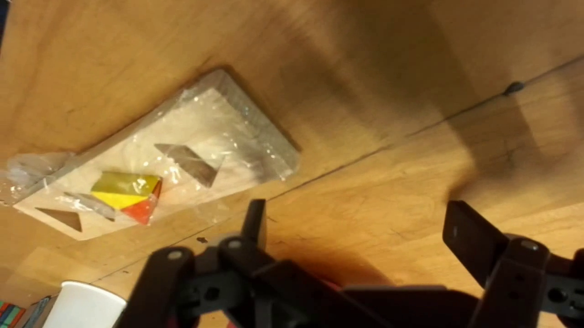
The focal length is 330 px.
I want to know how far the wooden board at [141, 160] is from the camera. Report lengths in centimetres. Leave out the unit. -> 16.4
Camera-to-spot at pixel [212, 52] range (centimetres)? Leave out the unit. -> 12.8
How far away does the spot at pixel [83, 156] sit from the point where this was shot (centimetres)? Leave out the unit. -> 19.1
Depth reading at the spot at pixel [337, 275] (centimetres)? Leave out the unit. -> 25.9
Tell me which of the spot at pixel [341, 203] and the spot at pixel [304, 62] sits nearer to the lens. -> spot at pixel [304, 62]
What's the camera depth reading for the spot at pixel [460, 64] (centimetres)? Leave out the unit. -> 11.2
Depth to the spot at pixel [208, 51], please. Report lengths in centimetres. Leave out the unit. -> 12.8
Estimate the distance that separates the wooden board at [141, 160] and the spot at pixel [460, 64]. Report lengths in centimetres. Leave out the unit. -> 14.4
